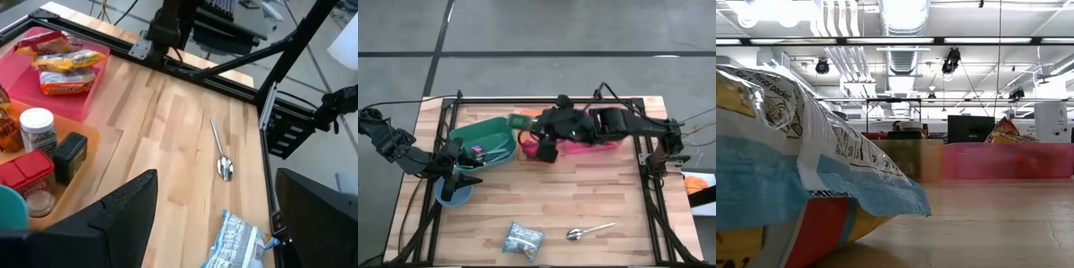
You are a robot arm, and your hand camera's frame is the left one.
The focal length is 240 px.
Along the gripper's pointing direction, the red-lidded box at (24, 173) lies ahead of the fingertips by 20.3 cm.
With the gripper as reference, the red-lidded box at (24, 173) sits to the left.
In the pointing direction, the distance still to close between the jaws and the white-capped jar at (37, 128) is 24.7 cm.
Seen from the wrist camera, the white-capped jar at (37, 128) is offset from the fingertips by 25.1 cm to the left.
